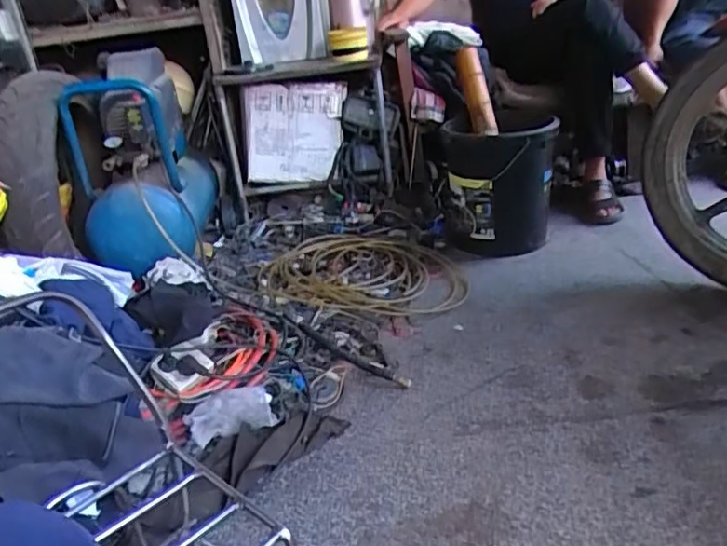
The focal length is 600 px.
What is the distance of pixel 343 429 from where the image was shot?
3.411ft

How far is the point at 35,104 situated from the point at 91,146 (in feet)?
0.59

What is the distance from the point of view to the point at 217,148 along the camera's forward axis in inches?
74.64

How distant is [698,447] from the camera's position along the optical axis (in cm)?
92.2

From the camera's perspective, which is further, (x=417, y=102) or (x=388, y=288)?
(x=417, y=102)

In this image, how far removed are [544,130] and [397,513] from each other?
100.2 centimetres

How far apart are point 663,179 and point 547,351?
55.7 cm

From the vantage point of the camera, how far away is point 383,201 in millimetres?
1841

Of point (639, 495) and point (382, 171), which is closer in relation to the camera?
point (639, 495)

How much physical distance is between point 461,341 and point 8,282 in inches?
33.40

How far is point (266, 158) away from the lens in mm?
1771

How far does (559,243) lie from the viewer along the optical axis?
169.5 cm

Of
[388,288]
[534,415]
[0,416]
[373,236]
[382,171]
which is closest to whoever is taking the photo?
[0,416]

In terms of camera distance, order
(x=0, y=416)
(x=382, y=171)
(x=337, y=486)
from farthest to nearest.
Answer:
(x=382, y=171), (x=337, y=486), (x=0, y=416)

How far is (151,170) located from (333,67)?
54.4cm

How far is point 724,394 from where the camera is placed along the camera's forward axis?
1.02 metres

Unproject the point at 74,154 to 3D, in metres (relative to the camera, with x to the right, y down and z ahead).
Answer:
(-0.701, -0.287, 1.451)

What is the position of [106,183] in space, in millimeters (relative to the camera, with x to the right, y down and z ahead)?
(-632, -221, 1474)

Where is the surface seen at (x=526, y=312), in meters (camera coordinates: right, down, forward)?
(0.359, 0.087, 1.322)

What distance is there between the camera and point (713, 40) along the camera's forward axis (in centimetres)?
123.6

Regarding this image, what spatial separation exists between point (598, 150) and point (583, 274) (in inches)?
29.49

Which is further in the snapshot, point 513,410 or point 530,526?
point 513,410

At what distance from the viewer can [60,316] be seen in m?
0.97
